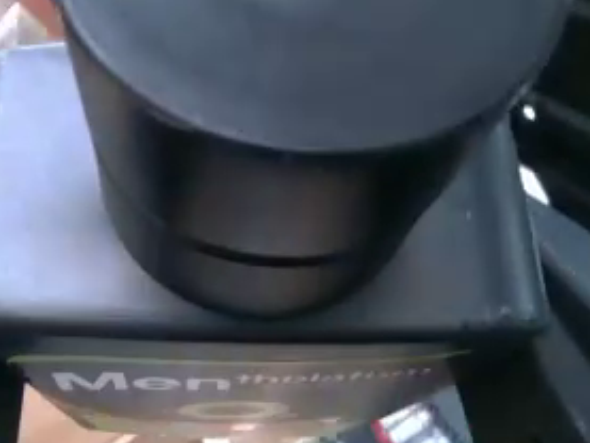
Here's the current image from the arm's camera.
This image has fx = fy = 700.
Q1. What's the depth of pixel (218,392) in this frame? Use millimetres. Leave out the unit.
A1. 93

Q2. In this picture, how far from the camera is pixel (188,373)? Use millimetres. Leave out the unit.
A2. 84

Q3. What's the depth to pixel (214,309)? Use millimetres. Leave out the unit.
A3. 70

